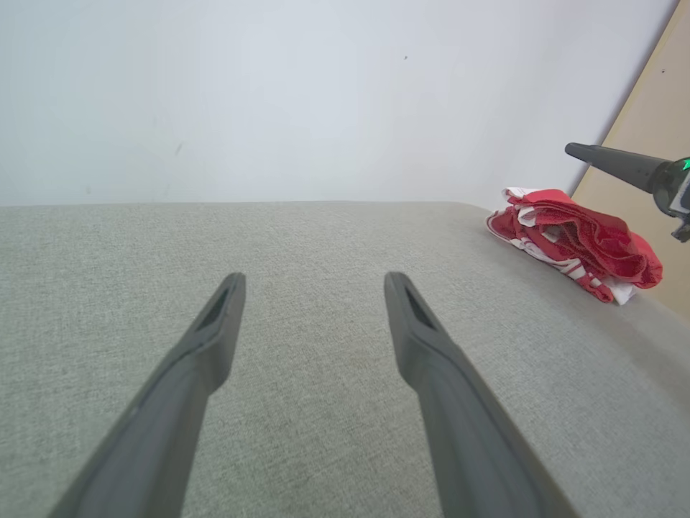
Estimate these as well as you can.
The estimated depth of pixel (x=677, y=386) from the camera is 29 centimeters.
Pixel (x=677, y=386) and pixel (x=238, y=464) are 34 centimeters apart.
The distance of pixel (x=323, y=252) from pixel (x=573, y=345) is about 21 centimeters.
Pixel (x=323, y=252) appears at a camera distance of 30 centimeters.
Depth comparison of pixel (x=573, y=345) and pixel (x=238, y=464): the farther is pixel (x=573, y=345).
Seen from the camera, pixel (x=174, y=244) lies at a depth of 25 centimeters.
